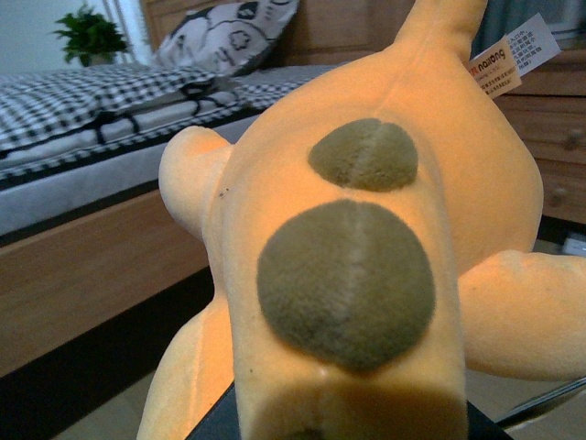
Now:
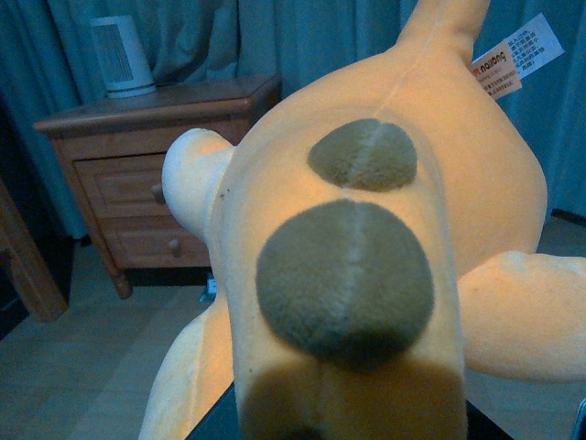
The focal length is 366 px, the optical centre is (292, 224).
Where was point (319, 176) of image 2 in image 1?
moved
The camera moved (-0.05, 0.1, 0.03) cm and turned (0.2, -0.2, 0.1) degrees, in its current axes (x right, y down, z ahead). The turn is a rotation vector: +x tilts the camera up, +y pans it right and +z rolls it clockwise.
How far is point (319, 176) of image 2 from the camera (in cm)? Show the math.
In image 1: it moved, so can't triangulate
Depth ≈ 6.9 cm
